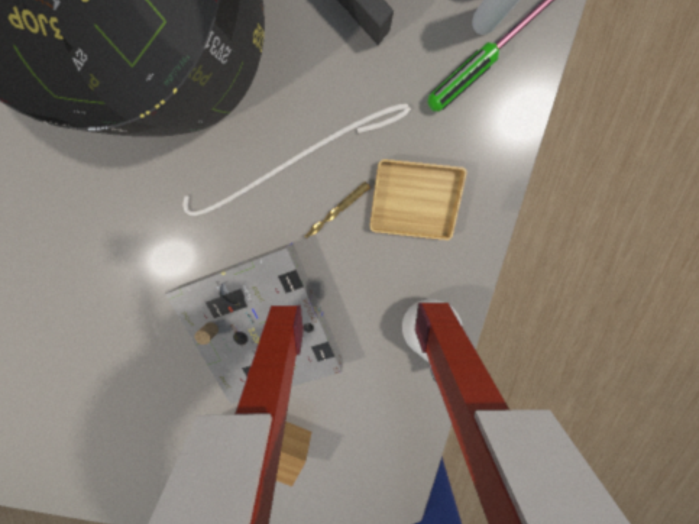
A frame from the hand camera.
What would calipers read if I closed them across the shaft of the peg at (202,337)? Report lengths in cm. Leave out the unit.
1.5
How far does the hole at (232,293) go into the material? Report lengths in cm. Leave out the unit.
0.4
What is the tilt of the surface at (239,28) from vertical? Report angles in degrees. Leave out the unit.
3
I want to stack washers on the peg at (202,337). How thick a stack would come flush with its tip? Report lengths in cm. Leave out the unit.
1.8
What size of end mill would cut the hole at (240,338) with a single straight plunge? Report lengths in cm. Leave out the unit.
1.6
